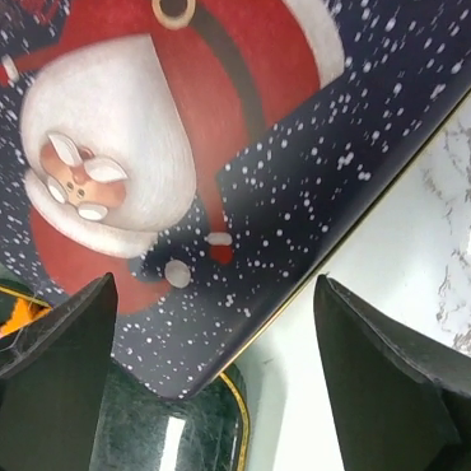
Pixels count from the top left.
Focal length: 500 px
how far from the Santa tin located at column 200, row 32 are the gripper tips right now
Measure in mm.
74
